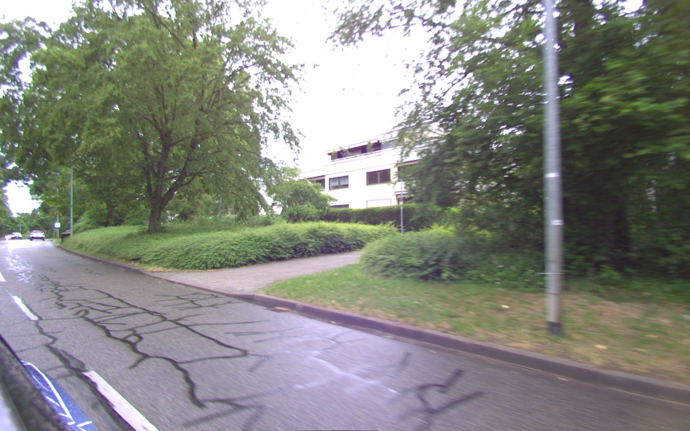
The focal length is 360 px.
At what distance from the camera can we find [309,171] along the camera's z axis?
40.3 meters

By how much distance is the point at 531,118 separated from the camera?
512cm

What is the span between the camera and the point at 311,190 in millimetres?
23811

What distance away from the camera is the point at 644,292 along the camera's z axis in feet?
18.5

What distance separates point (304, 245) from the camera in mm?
15124

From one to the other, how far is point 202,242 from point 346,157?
25.7 m

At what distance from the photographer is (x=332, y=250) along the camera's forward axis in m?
16.4

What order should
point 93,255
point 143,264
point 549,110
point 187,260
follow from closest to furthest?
point 549,110
point 187,260
point 143,264
point 93,255

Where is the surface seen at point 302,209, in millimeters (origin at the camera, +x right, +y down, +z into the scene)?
(-2375, -316, 23047)

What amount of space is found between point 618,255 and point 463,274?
2.58m

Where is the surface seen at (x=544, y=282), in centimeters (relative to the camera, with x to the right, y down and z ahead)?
(367, 118, 641)

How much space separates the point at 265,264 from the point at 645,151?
37.9 ft

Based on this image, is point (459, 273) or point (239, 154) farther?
point (239, 154)

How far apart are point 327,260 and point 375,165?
20786mm

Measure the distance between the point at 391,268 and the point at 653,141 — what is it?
532cm

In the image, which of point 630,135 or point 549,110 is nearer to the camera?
point 549,110

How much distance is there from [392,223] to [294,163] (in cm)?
736

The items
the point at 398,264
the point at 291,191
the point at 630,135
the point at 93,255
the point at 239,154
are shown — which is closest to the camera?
the point at 630,135

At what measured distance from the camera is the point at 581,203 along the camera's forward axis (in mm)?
6655

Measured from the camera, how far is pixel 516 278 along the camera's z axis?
262 inches

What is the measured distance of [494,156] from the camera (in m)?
6.54

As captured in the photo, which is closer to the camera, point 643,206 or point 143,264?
point 643,206

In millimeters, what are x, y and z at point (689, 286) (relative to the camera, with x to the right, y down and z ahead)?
(5397, 1081, 5533)
